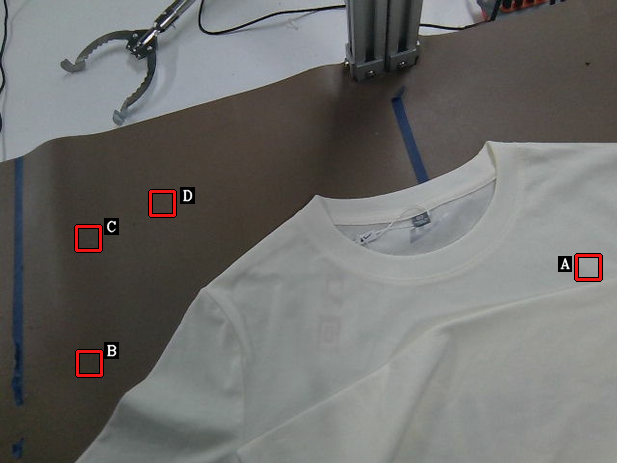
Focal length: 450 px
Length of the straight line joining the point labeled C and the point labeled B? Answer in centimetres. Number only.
11.9

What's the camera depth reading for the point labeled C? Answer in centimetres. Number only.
43.6

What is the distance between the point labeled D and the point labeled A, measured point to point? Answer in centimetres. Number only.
38.5

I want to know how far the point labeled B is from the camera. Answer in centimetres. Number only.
39.4

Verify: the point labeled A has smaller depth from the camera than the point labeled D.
yep

